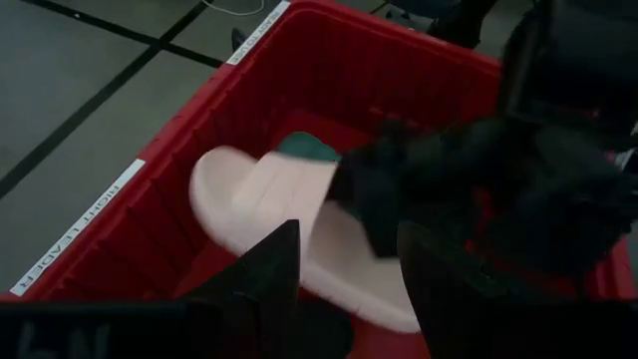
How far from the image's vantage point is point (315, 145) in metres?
0.491

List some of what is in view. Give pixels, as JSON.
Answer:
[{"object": "tabletop", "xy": [50, 175]}, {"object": "held pink slide", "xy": [258, 203]}]

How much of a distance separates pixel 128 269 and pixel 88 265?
0.166 feet

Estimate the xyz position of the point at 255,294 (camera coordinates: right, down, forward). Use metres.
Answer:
(-0.012, 0.021, 0.061)

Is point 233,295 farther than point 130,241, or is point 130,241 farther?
point 130,241

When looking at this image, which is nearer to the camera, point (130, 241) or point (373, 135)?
point (130, 241)

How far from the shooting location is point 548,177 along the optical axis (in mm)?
186

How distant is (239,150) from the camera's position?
439 mm

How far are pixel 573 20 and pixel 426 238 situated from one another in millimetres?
210

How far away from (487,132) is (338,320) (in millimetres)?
283

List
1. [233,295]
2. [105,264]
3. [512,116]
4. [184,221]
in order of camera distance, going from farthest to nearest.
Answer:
[184,221] → [105,264] → [512,116] → [233,295]

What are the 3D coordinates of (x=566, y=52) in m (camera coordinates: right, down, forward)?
(0.152, -0.081, 0.198)

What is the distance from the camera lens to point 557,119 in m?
0.214

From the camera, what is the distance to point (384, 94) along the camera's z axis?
0.500 m

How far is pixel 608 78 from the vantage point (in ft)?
0.651

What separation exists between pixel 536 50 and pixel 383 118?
333mm

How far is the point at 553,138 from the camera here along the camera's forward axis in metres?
0.203

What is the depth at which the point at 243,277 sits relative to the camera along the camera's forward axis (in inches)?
2.64
